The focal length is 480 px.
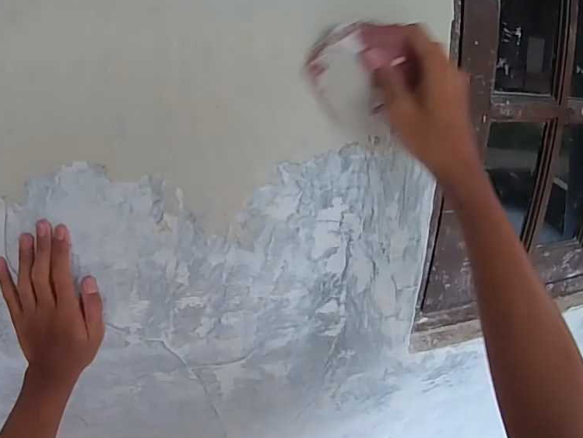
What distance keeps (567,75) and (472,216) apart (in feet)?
1.09

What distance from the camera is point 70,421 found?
517 mm

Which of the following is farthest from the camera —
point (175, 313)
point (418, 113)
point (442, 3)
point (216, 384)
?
point (216, 384)

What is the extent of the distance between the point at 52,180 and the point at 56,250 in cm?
6.6

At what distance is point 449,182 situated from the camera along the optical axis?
355 millimetres

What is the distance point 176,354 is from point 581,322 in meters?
0.68

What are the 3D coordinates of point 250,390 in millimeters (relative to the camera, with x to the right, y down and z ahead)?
(-47, 211, 563)

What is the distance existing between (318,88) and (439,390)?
494 millimetres

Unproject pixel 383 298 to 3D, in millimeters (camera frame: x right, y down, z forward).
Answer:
(109, 92, 549)

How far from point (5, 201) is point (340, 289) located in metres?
0.36

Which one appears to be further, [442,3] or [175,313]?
[175,313]

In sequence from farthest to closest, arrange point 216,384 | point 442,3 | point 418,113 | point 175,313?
point 216,384
point 175,313
point 442,3
point 418,113

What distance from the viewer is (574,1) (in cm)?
47.8

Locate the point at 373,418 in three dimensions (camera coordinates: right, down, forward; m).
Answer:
(0.128, 0.293, 0.661)

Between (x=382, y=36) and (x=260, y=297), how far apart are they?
288 mm

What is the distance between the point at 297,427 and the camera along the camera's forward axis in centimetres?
62.4

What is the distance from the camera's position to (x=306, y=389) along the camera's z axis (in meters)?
0.58

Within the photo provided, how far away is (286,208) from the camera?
0.46 m

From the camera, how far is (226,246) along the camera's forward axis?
18.17 inches

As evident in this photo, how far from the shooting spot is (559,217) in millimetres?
3124

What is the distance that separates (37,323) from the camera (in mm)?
410

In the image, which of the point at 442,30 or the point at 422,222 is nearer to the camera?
the point at 442,30

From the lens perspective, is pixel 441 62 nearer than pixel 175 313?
Yes
